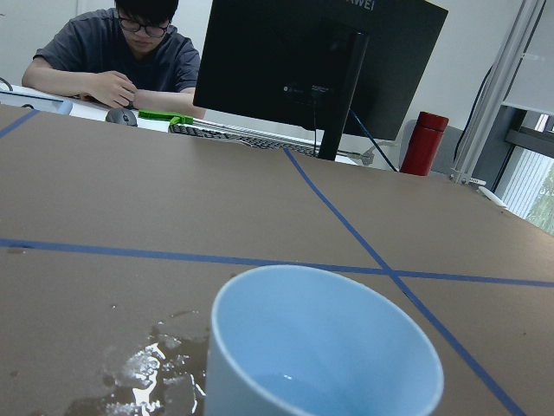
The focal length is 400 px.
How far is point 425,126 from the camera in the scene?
0.849m

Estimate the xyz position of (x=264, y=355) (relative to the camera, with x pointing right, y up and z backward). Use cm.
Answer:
(-0.5, -6.4, -17.1)

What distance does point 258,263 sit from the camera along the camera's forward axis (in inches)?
13.28

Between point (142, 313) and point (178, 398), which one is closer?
point (178, 398)

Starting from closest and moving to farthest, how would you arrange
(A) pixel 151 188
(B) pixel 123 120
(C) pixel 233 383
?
(C) pixel 233 383, (A) pixel 151 188, (B) pixel 123 120

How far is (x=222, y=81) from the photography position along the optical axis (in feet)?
2.500

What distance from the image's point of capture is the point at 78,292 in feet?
0.821

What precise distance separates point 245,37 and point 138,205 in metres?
0.478

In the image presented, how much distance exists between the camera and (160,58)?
1215 millimetres

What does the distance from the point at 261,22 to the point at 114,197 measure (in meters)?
0.496

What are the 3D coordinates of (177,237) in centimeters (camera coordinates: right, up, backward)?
(-8.6, -2.7, -34.4)

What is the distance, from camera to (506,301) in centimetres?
38.0

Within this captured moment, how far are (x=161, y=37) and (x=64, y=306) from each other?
107.5cm

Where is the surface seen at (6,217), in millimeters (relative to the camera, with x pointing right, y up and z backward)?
(-212, -8, -311)

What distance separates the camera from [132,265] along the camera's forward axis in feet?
0.953

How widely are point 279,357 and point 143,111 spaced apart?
1.104 m

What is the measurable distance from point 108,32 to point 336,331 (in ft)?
4.073

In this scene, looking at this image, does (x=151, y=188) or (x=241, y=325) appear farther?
(x=151, y=188)

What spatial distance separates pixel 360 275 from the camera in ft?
1.176

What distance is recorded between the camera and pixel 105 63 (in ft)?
3.877

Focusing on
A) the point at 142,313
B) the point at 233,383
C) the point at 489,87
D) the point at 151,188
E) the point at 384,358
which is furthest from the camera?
the point at 489,87

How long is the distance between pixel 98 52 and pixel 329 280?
4.038 feet
